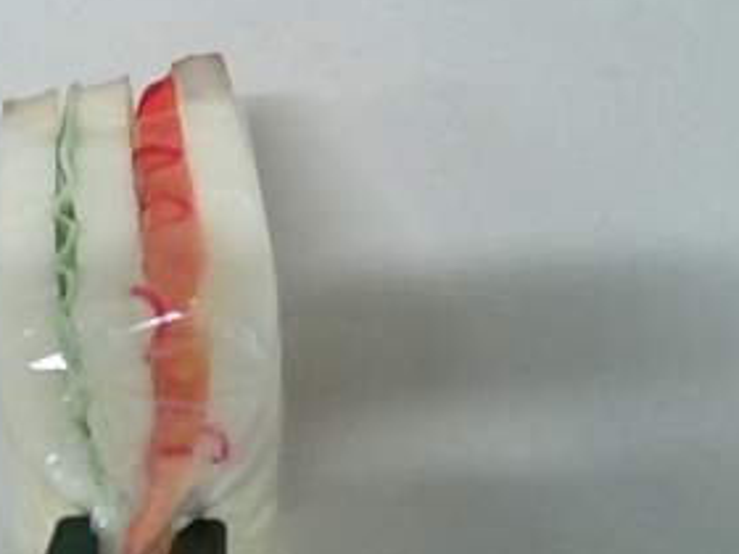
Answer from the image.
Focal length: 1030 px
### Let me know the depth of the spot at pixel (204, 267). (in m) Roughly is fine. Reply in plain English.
The range from the camera to the spot at pixel (204, 267) is 0.16m.

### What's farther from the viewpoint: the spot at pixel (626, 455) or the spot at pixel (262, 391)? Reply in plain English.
Measured from the camera, the farther of the spot at pixel (626, 455) and the spot at pixel (262, 391) is the spot at pixel (626, 455).

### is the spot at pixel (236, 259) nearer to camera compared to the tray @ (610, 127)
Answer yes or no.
yes

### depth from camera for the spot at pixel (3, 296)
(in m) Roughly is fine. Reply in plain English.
The depth of the spot at pixel (3, 296) is 0.15m.

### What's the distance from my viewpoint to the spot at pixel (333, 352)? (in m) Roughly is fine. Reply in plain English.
The depth of the spot at pixel (333, 352) is 0.26m.

